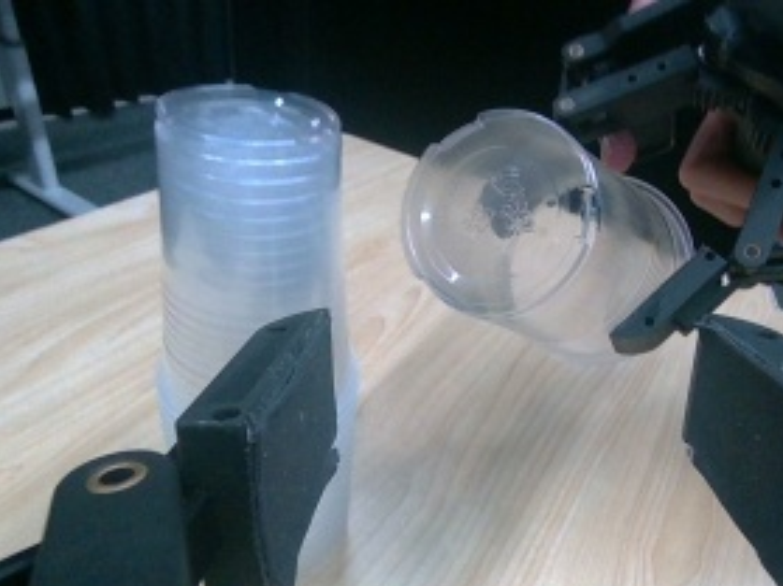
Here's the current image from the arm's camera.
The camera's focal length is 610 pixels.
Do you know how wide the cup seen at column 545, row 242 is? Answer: It's about 45 mm across.
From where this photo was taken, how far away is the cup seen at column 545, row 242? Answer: It's roughly 140 mm from the lens.
